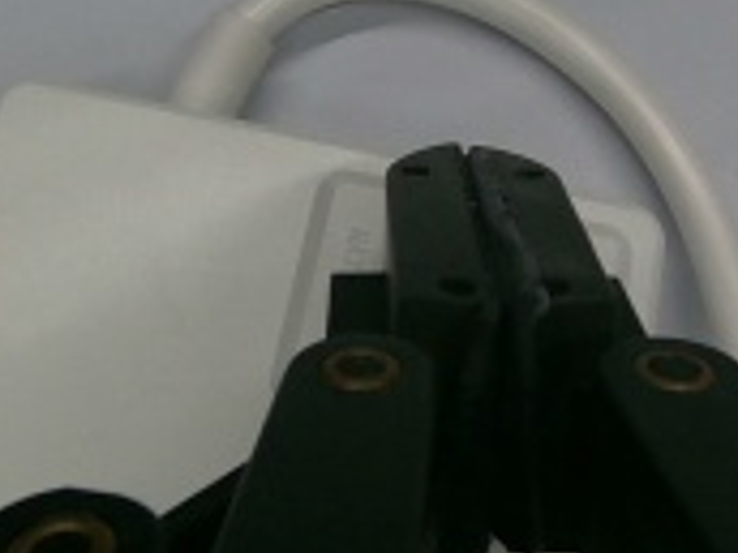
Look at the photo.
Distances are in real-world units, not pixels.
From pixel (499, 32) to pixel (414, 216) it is 6.4 cm.
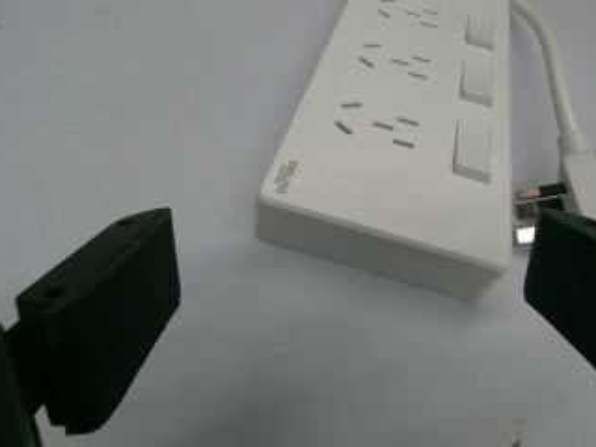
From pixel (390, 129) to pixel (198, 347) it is 10.5 cm.
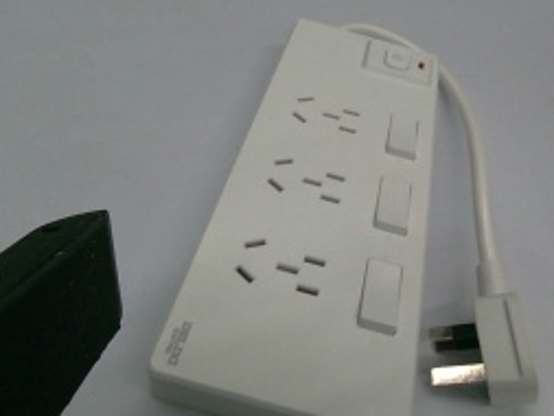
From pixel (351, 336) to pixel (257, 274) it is 4.0 cm.
